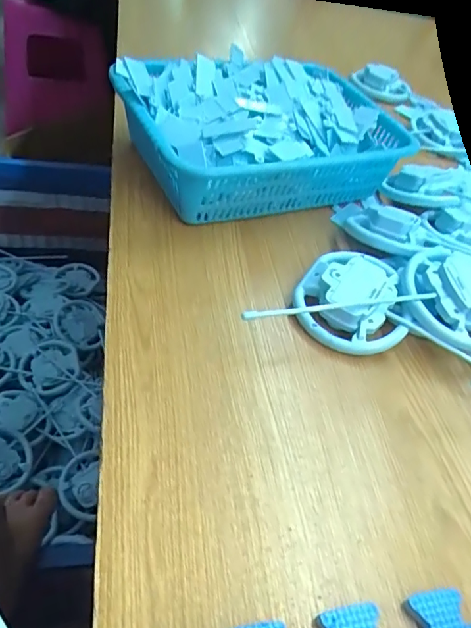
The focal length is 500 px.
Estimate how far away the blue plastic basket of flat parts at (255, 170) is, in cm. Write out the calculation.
Opposite edges: (140, 154), (400, 123)
Physical span ≈ 30.1 cm
Apparent span = √((400 - 140)² + (154 - 123)²) = 262 px
Depth = focal length × physical span / apparent span = 500 × 30.1 / 262 = 57.4 cm
